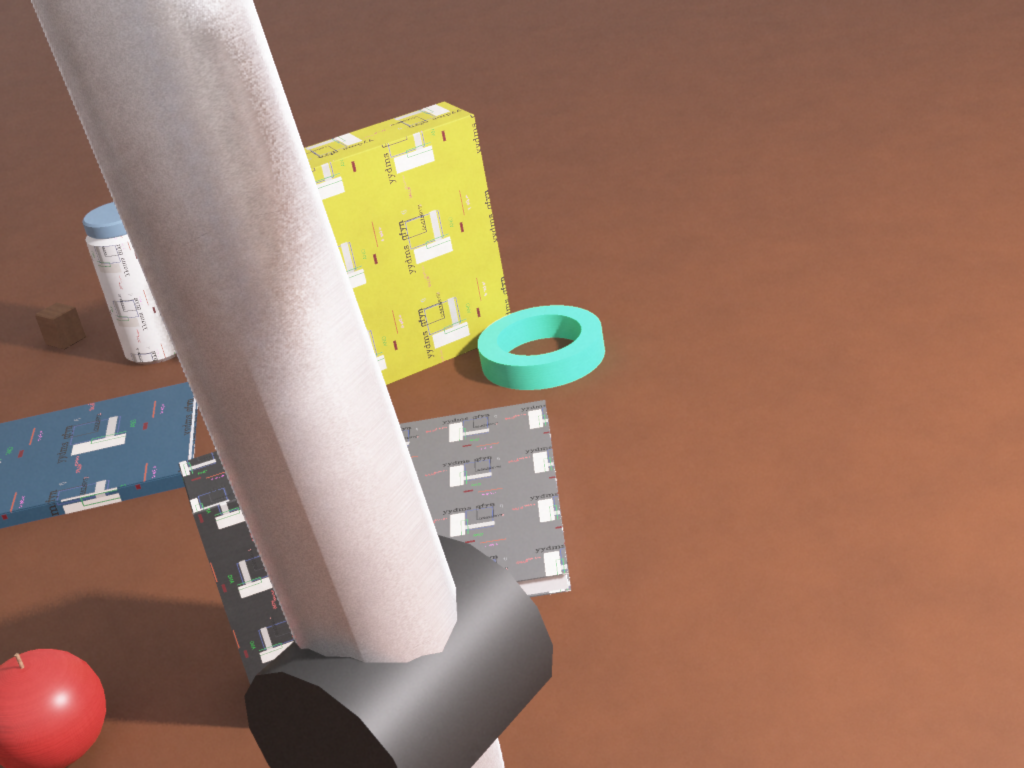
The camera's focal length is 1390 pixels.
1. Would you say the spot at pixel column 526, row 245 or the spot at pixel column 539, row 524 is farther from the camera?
spot at pixel column 526, row 245
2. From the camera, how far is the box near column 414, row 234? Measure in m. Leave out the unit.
1.200
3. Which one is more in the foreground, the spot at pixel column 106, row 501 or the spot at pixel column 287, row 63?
spot at pixel column 106, row 501
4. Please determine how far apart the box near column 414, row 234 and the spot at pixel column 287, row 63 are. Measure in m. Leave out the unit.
1.156
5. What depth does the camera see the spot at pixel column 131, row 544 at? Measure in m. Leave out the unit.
1.084
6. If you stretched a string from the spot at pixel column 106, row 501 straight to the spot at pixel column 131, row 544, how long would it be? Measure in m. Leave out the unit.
0.073
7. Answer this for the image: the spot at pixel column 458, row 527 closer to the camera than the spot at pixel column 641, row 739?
No.
